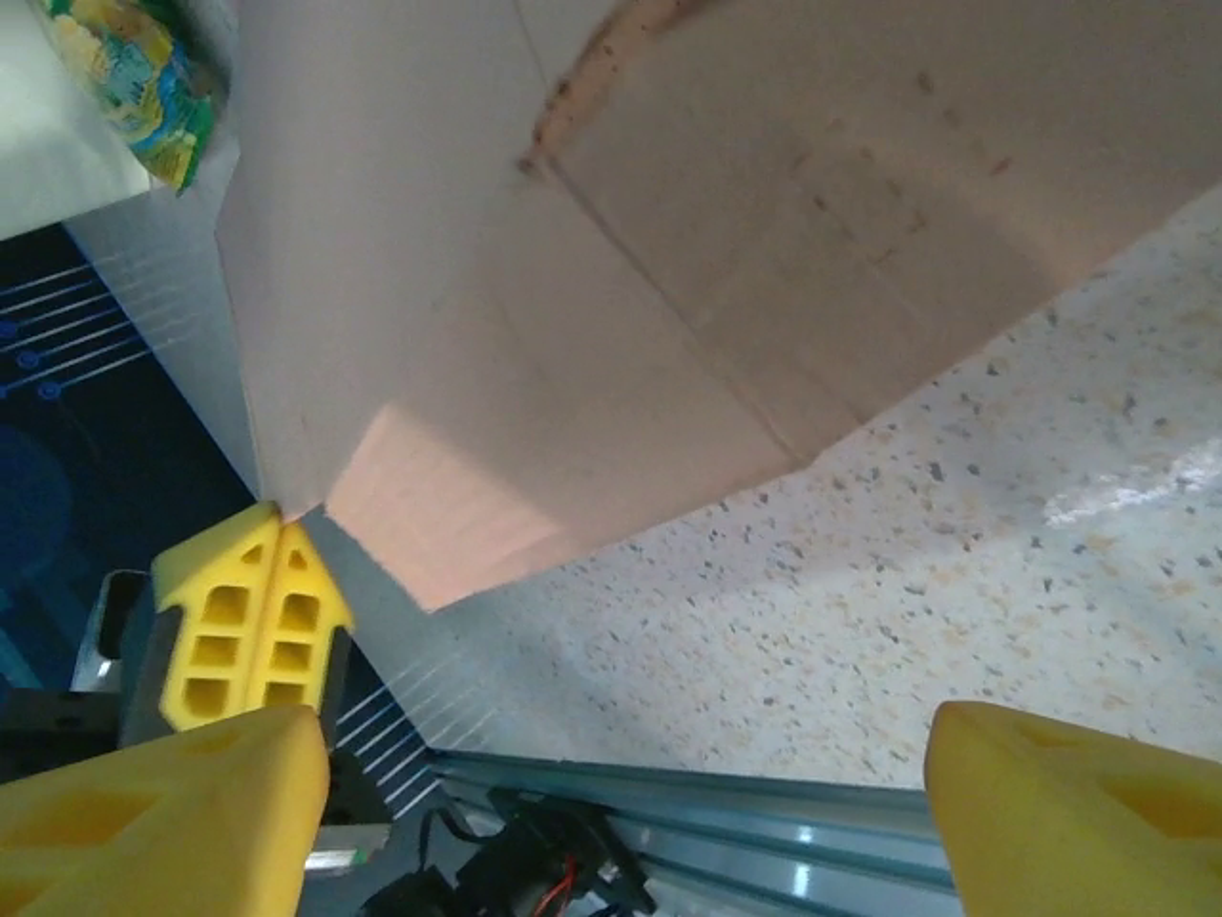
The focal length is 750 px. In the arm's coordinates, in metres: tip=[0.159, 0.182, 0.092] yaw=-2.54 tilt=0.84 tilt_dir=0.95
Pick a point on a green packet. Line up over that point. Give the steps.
Green packet: pixel (125, 52)
Spot straight below the gripper: (949, 444)
Offset right in the picture ≈ -0.292 m
Offset up in the picture ≈ 0.029 m
Picture right, in the arm's axes = (cos(yaw), sin(yaw)) = (cos(-2.54), sin(-2.54)) = (-0.824, -0.566)
Picture up, in the arm's axes = (-sin(yaw), cos(yaw)) = (0.566, -0.824)
Move = offset right × picture right + offset up × picture up = -0.292 × (-0.824, -0.566) + 0.029 × (0.566, -0.824) = (0.257, 0.141) m
Goal = tip + move = (0.159, 0.182) + (0.257, 0.141) = (0.416, 0.323) m
Distance to move = √(0.257² + 0.141²) = 0.293 m
Lined up already (within 0.02 m)? 0.293 ≥ 0.02, so no
